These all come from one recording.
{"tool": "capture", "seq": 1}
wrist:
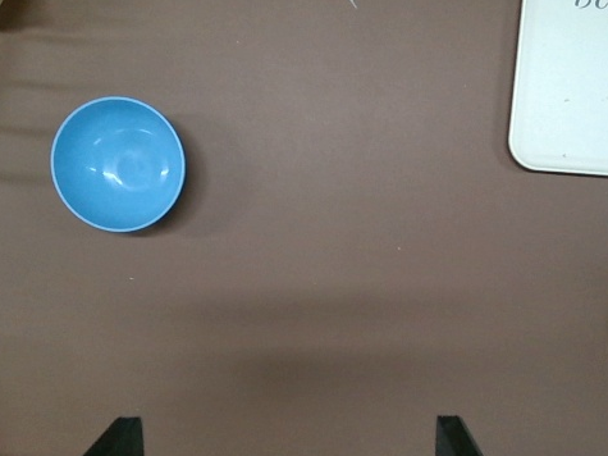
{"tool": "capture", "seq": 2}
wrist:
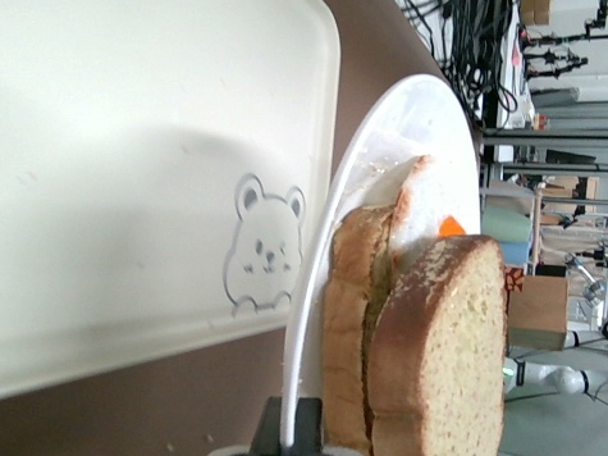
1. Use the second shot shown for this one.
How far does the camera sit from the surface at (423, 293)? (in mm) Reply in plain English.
The distance from the camera to the surface at (423, 293) is 161 millimeters.
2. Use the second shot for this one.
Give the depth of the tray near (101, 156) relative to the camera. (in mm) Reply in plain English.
Judging by eye, the tray near (101, 156) is 240 millimeters from the camera.
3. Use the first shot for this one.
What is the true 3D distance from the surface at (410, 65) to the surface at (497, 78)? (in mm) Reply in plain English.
The real-world distance between the surface at (410, 65) and the surface at (497, 78) is approximately 97 millimeters.
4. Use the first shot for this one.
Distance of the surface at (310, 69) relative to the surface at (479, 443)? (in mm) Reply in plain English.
Straight-line distance, the surface at (479, 443) to the surface at (310, 69): 469 millimeters.
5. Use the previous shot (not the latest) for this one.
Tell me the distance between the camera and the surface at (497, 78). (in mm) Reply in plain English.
The distance from the camera to the surface at (497, 78) comes out to 537 millimeters.
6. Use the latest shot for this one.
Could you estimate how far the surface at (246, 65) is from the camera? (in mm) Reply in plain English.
The photo places the surface at (246, 65) at a depth of 338 millimeters.
